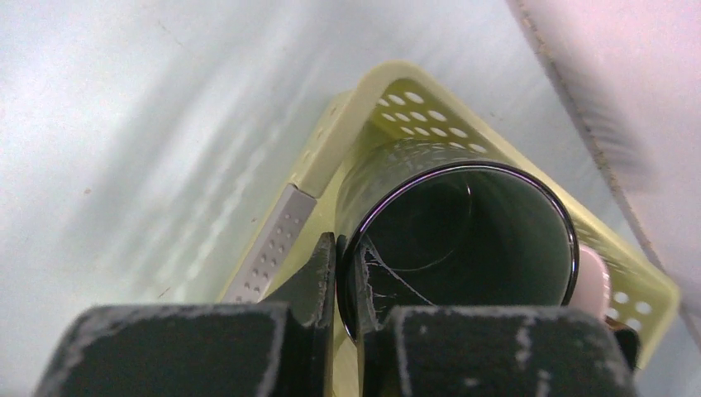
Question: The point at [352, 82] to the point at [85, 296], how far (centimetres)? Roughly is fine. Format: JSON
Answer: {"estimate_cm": 19}

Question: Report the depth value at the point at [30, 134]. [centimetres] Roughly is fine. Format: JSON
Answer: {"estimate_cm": 17}

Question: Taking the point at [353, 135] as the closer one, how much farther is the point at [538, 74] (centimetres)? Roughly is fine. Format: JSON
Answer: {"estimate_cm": 13}

